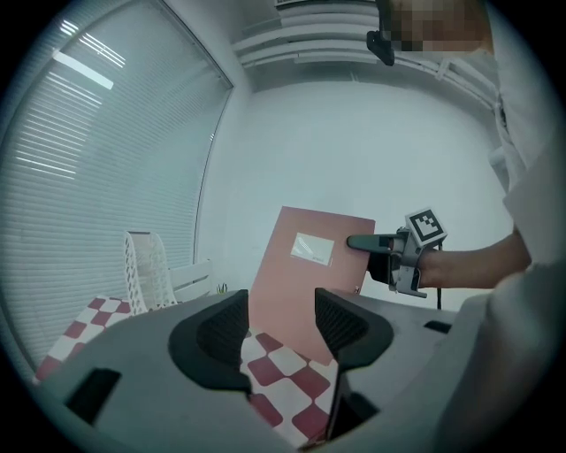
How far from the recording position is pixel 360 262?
23.5 cm

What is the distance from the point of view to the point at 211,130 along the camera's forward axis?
79.2 cm

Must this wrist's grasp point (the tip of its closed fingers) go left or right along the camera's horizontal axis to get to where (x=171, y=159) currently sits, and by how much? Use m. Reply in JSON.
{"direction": "left", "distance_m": 0.628}

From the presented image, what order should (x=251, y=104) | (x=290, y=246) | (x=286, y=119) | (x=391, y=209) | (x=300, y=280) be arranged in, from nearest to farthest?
(x=300, y=280), (x=290, y=246), (x=391, y=209), (x=286, y=119), (x=251, y=104)

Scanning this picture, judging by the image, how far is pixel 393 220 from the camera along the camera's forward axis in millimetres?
717

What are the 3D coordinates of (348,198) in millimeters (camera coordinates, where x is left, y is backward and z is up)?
(-422, -815, 174)

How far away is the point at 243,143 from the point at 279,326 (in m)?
1.326

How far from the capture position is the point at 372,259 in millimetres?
258

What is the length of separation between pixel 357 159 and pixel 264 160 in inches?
27.51

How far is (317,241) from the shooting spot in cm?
28.0

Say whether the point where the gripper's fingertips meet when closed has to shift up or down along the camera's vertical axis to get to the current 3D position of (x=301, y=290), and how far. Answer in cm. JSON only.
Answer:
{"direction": "down", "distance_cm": 8.1}

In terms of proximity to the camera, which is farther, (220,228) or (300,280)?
(220,228)

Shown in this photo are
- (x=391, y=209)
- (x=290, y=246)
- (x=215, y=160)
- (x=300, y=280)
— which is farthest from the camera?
(x=215, y=160)

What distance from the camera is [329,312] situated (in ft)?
0.249

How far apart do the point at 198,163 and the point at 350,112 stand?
1208 mm

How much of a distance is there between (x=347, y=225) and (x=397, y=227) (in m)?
0.740

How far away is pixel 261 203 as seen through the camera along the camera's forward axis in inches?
39.21

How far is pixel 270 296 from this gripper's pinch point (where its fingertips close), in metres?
0.198

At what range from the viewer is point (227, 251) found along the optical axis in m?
1.056

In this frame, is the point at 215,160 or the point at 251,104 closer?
the point at 215,160

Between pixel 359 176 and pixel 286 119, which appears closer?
pixel 359 176

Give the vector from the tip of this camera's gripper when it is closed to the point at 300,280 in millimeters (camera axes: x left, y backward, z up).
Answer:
(-27, -154, -62)

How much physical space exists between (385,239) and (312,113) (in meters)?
1.193

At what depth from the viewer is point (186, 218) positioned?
72.1 cm

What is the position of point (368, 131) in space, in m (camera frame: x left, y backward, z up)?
(-0.634, -0.778, 0.702)

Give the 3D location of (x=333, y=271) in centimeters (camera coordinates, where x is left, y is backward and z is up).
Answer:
(-10.0, -24.8, -9.2)

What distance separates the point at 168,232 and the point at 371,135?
1478 millimetres
